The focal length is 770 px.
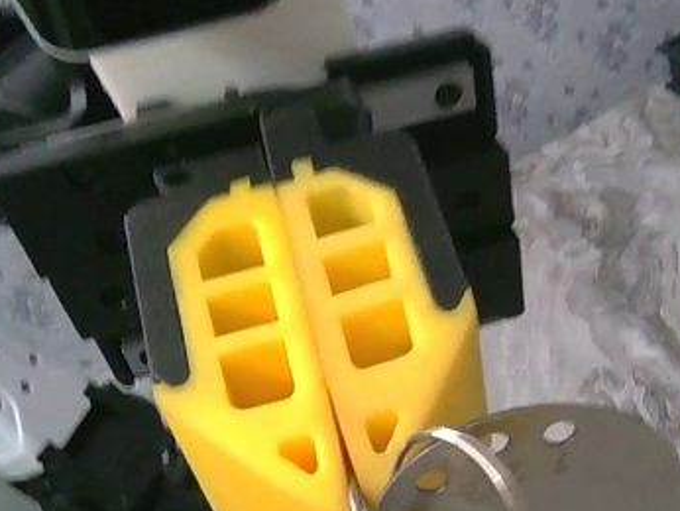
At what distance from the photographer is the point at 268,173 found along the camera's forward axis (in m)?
0.142

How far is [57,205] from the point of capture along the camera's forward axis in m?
0.153

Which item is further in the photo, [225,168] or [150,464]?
[150,464]

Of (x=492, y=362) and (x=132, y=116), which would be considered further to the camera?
(x=492, y=362)

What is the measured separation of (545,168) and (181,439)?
2.142 feet

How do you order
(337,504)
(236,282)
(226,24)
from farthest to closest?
(226,24)
(236,282)
(337,504)

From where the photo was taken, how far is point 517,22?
749mm

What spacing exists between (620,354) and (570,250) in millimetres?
132

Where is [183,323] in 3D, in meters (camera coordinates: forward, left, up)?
(0.121, 0.024, -0.011)

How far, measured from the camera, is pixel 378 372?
112 millimetres

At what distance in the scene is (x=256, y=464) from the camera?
10.7cm

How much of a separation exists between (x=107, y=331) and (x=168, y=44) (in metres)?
0.063

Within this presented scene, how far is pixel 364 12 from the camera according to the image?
2.359 ft

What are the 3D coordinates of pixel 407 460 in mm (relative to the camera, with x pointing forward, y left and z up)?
(104, -9, -29)

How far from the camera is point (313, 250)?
12.6 cm

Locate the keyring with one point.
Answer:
[458, 435]

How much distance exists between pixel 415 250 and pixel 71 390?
0.400 metres

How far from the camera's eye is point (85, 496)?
1.518ft
